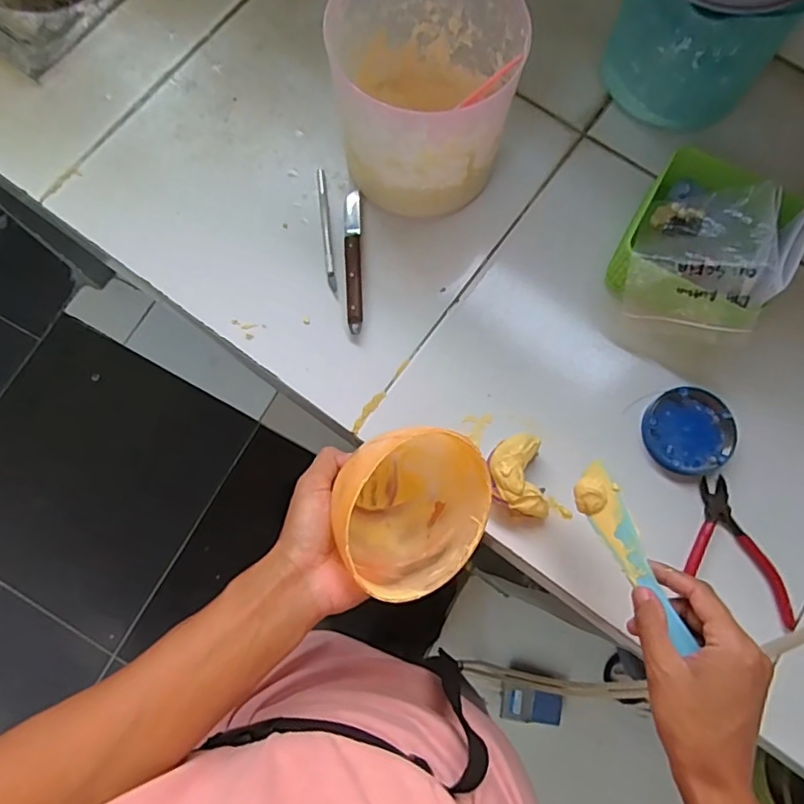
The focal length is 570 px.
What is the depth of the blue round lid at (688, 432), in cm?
52.2
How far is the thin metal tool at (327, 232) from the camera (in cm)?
57.4
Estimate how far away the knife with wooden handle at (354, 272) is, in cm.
56.3
